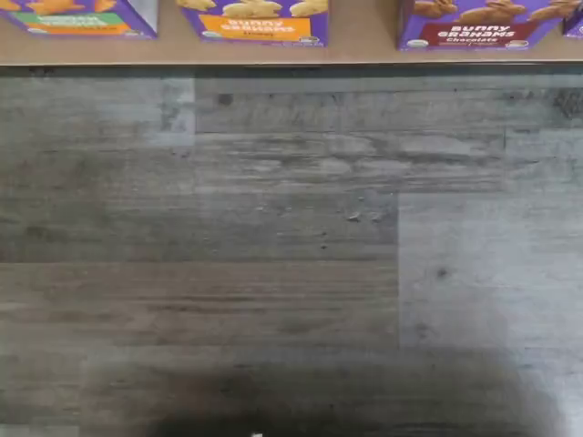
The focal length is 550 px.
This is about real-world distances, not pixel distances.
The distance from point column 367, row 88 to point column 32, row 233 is 45 cm.
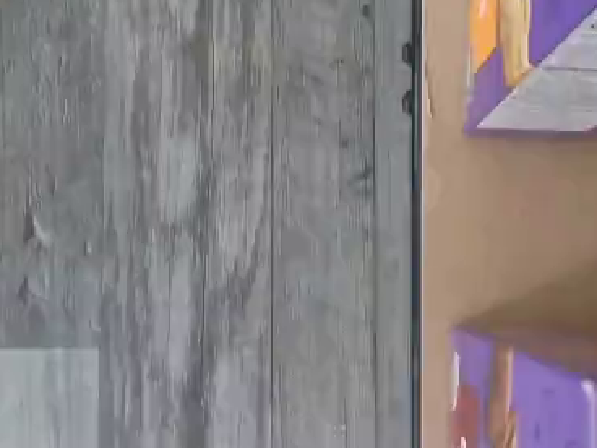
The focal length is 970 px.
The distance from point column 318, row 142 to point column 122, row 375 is 14 cm.
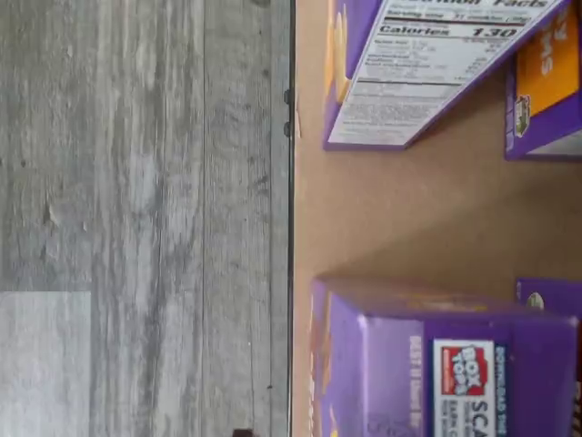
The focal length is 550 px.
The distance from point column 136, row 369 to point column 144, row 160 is 14 cm.
